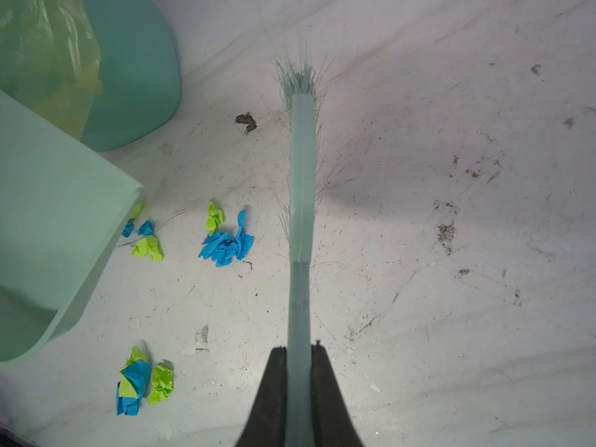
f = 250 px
pixel (583, 47) z-depth: 9.0 inches
distant one of pixel (113, 300), pixel (470, 100): Pixel (113, 300)
sensor-to-pixel (544, 399) distance: 8.3 inches
pixel (259, 334) depth from viewpoint: 11.0 inches
camera range to pixel (406, 346): 9.5 inches
pixel (434, 253) distance to camera: 9.6 inches
direct distance pixel (544, 399)–pixel (583, 47): 11.5 inches
